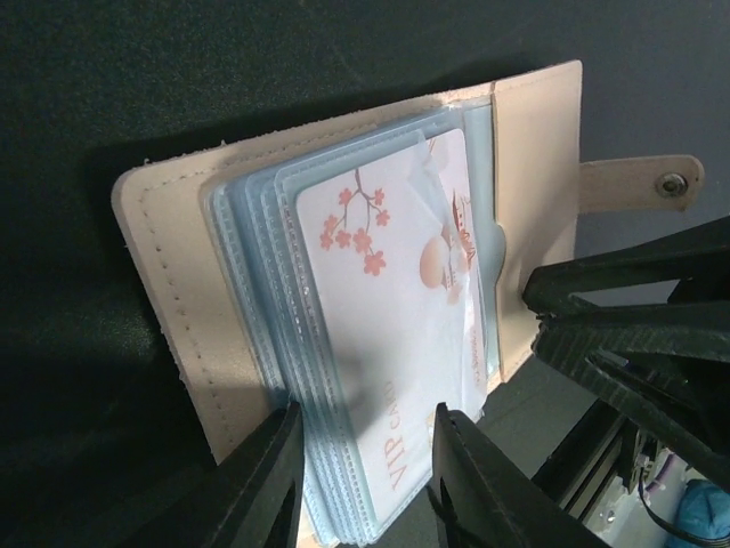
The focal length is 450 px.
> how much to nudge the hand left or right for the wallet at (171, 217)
Left 32 mm.
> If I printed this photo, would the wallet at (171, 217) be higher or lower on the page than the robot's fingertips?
Higher.
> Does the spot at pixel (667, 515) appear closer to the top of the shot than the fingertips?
No.
